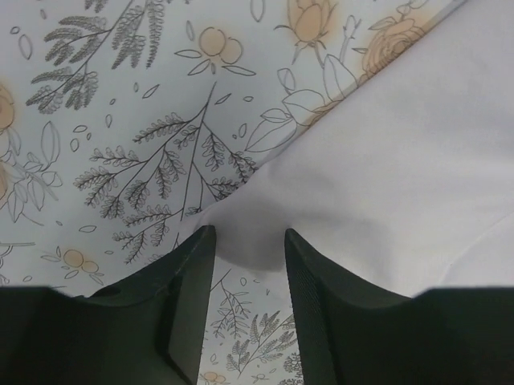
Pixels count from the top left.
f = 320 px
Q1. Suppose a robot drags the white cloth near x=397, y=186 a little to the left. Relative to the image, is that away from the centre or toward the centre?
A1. toward the centre

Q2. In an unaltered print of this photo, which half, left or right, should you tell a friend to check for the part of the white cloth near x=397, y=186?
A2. right

